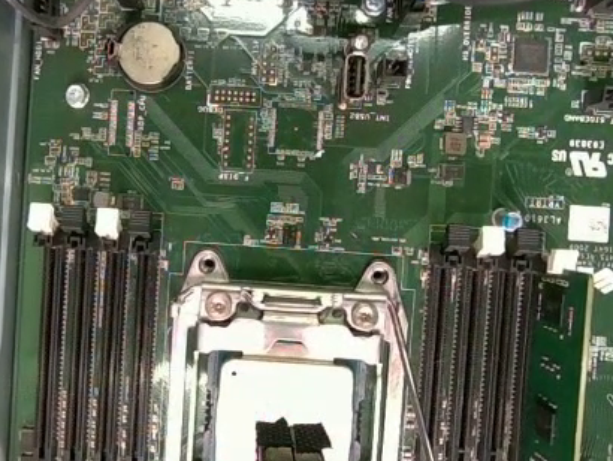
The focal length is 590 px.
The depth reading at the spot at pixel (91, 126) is 0.19 m.
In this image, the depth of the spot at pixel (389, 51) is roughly 0.19 m.
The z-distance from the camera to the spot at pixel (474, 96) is 0.20 m.
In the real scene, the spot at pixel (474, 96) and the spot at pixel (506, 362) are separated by 0.09 m, point to point.
